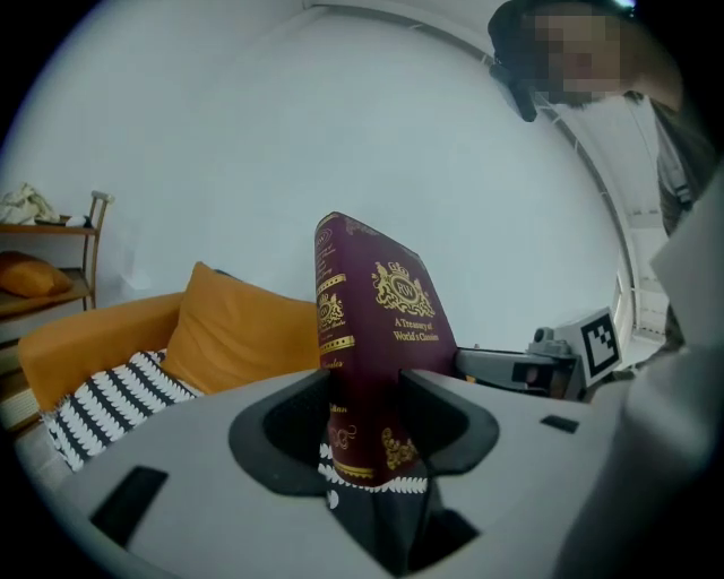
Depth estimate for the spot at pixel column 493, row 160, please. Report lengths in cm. It's 59.2 cm away.
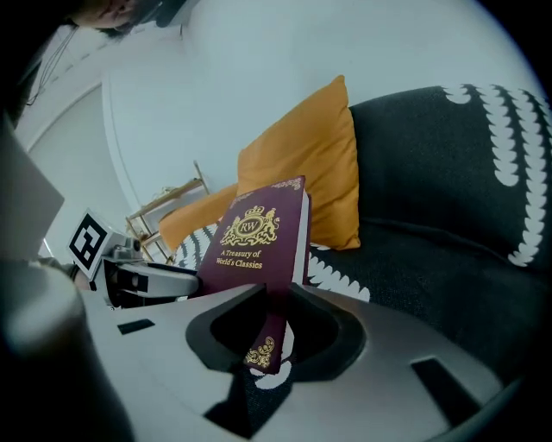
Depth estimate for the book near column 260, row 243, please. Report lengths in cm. It's 13.2 cm away.
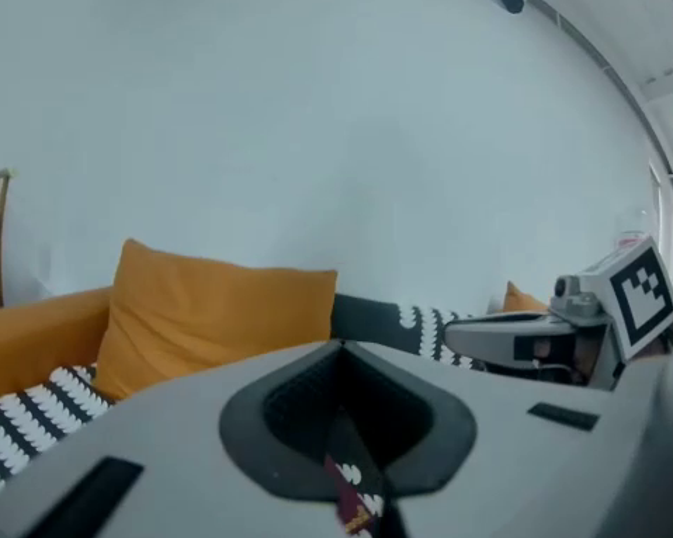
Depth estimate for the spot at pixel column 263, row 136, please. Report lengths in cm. It's 53.8 cm away.
